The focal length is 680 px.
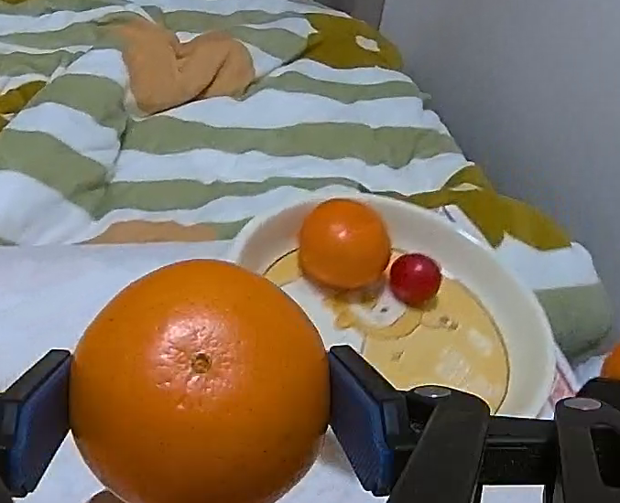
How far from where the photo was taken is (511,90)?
108.6 cm

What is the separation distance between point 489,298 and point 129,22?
737 mm

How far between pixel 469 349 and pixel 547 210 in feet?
2.265

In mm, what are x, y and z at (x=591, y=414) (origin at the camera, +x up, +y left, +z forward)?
(-26, -45, 101)

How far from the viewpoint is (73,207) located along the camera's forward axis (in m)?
0.672

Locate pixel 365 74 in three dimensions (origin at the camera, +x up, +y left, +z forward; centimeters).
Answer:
(28.1, -9.4, 107.1)

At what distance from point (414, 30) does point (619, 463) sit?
4.419ft

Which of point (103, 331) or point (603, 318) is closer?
point (103, 331)

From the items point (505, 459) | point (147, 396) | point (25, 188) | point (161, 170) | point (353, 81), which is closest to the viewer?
point (505, 459)

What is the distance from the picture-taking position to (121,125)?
81.1 centimetres

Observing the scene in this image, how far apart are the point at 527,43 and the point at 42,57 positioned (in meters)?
0.748

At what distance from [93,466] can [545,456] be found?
0.290ft

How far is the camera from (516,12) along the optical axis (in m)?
1.053

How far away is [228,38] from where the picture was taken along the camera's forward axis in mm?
996

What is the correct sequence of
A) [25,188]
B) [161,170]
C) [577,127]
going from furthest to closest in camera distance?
[577,127]
[161,170]
[25,188]

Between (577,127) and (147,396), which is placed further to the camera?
(577,127)

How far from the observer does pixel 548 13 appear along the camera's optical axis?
0.983 m

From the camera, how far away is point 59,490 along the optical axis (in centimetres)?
27.9

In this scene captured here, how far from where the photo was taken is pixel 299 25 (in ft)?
3.736

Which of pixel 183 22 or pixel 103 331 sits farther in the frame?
pixel 183 22

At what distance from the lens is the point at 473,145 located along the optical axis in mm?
1196

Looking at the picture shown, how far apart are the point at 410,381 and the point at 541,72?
2.584 ft

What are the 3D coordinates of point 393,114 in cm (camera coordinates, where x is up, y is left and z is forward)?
(19.6, -12.4, 97.9)
